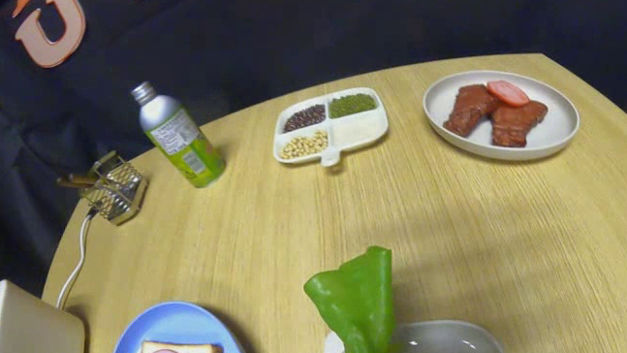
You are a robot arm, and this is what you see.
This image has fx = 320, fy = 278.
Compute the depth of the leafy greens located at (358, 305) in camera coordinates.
0.145 metres

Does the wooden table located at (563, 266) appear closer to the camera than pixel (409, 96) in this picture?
yes

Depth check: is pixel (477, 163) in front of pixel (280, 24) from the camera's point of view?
yes

